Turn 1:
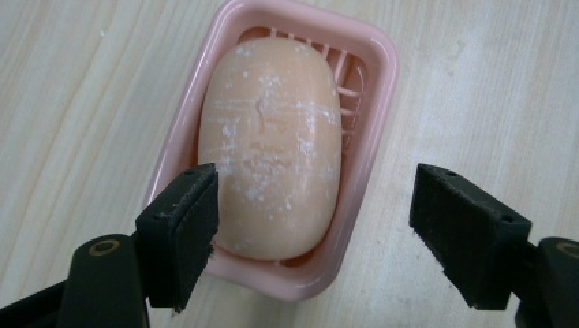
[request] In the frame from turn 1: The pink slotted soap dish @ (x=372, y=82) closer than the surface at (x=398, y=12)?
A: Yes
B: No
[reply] A: Yes
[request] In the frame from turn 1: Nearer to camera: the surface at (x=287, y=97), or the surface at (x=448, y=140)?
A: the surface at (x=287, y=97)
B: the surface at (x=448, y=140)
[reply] A: the surface at (x=287, y=97)
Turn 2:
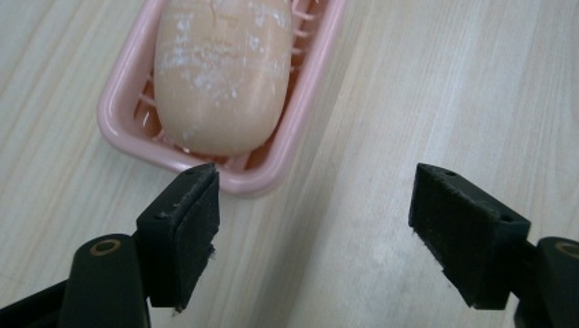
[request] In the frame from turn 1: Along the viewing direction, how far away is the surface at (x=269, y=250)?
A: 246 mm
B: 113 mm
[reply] B: 113 mm
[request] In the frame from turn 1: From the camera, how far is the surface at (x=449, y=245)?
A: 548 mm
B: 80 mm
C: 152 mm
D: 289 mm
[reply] B: 80 mm
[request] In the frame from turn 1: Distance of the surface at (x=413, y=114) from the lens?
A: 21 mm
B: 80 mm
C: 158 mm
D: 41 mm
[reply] C: 158 mm
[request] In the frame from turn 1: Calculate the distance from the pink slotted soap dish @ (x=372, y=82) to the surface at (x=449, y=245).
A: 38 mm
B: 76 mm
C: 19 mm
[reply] B: 76 mm
